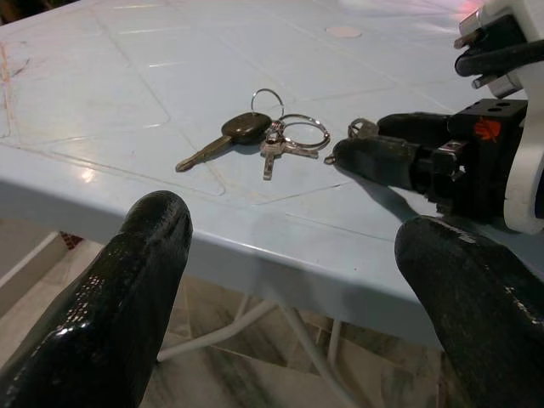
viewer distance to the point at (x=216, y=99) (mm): 300
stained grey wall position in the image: Not in this picture
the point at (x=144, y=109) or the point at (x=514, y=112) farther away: point at (x=144, y=109)
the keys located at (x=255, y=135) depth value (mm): 246
